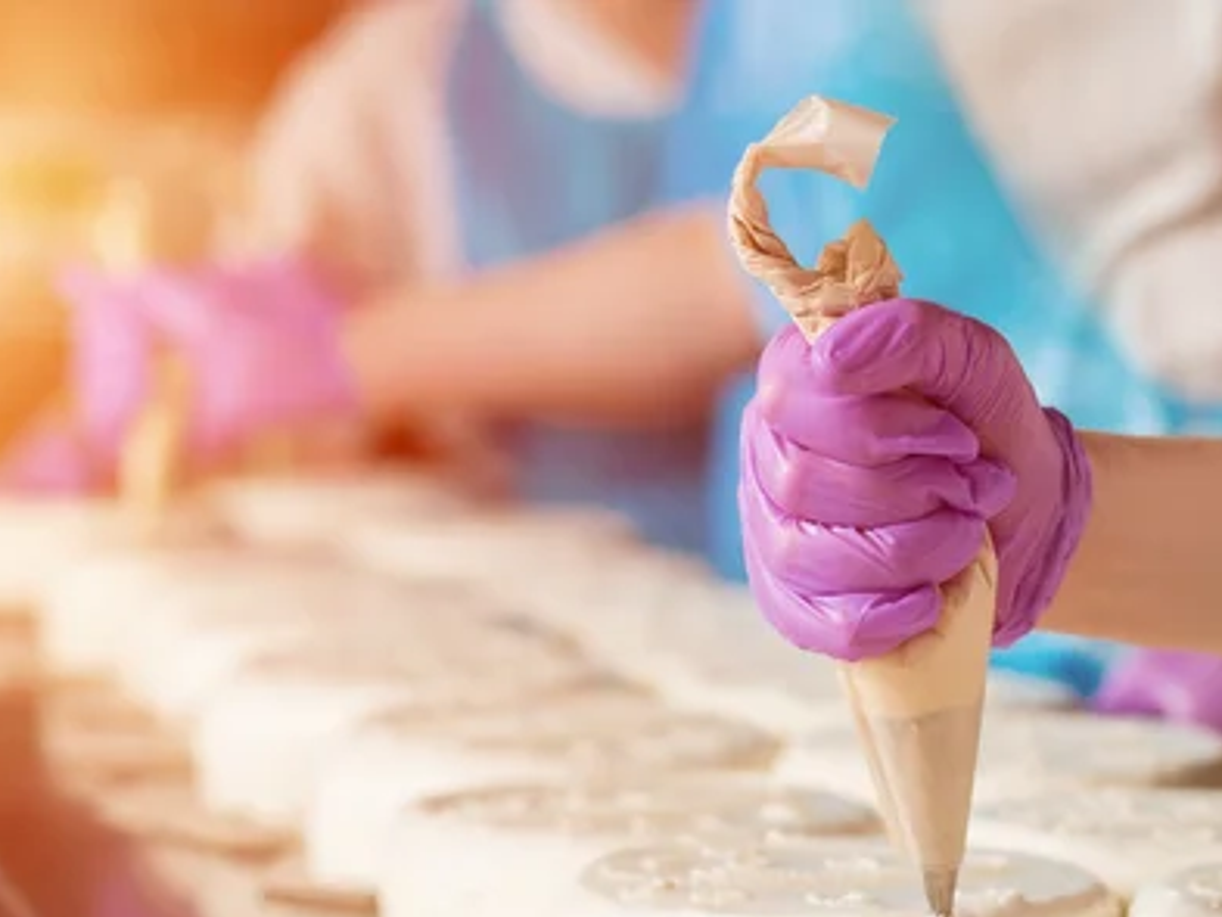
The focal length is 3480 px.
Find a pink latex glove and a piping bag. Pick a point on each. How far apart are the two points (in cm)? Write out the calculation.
Pink latex glove: at (903, 480), depth ≈ 110.8 cm
Piping bag: at (956, 651), depth ≈ 111.9 cm
Gap across the image ≈ 5.7 cm
Depth gap = 111.9 - 110.8 = 1.1 cm
Distance = √(gap across the image² + depth gap²) = √(5.7² + 1.1²) = 5.8 cm
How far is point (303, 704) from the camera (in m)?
1.597
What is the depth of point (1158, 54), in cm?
163.0
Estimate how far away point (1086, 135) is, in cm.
167.7
